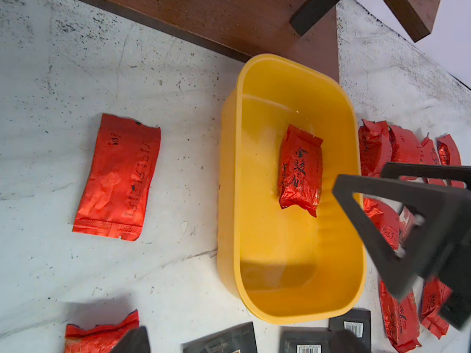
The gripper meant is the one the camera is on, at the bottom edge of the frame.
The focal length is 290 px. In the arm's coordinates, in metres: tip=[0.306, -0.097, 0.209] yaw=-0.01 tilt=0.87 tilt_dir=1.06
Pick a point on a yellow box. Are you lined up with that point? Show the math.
Yellow box: pixel (291, 258)
Where the gripper would land, going straight down: (138, 296)
Gap right in the picture ≈ 0.170 m
Gap up in the picture ≈ 0.032 m
Picture right, in the arm's axes = (cos(yaw), sin(yaw)) = (cos(-0.01), sin(-0.01)) = (1.000, -0.010)
Picture up, in the arm's axes = (-sin(yaw), cos(yaw)) = (0.010, 1.000)
Move = gap right × picture right + gap up × picture up = 0.170 × (1.000, -0.010) + 0.032 × (0.010, 1.000) = (0.170, 0.030) m
New position = tip + move = (0.306, -0.097) + (0.170, 0.030) = (0.476, -0.067) m
Distance to move = √(0.170² + 0.030²) = 0.173 m
Lined up (within 0.02 m)? 0.173 ≥ 0.02, so no
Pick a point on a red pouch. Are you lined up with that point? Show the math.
Red pouch: pixel (110, 214)
Where the gripper would land, going straight down: (138, 296)
Gap right in the picture ≈ -0.031 m
Gap up in the picture ≈ 0.065 m
Picture right, in the arm's axes = (cos(yaw), sin(yaw)) = (cos(-0.01), sin(-0.01)) = (1.000, -0.010)
Picture up, in the arm's axes = (-sin(yaw), cos(yaw)) = (0.010, 1.000)
Move = gap right × picture right + gap up × picture up = -0.031 × (1.000, -0.010) + 0.065 × (0.010, 1.000) = (-0.030, 0.065) m
New position = tip + move = (0.306, -0.097) + (-0.030, 0.065) = (0.276, -0.032) m
Distance to move = √((-0.030)² + 0.065²) = 0.072 m
Lined up (within 0.02 m)? 0.072 ≥ 0.02, so no
